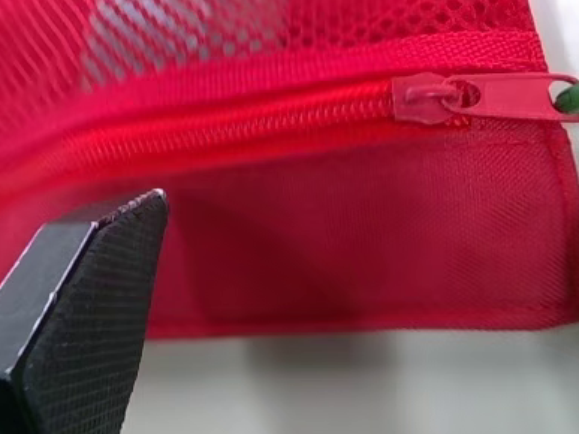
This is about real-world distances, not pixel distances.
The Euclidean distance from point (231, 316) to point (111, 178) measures 3 centimeters.
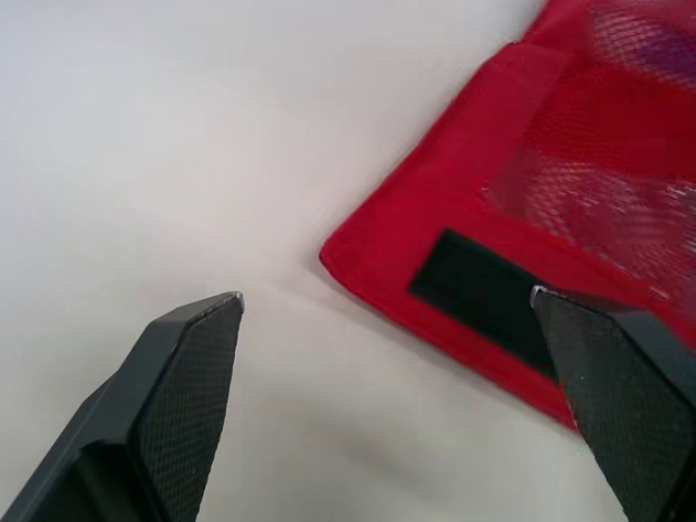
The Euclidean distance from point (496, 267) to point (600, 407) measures 7 centimeters.
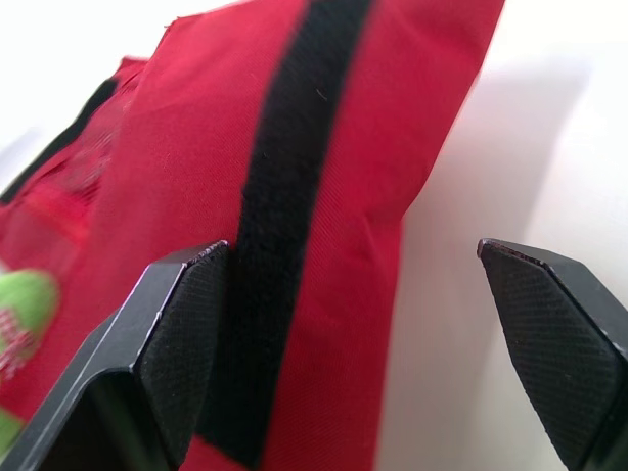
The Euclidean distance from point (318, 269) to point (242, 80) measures 6 centimeters.
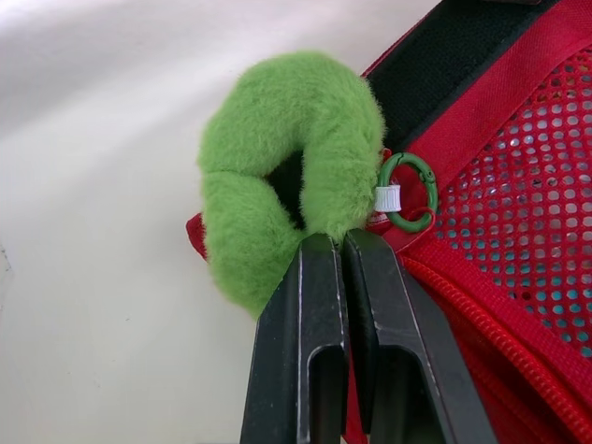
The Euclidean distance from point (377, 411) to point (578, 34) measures 12 centimeters.
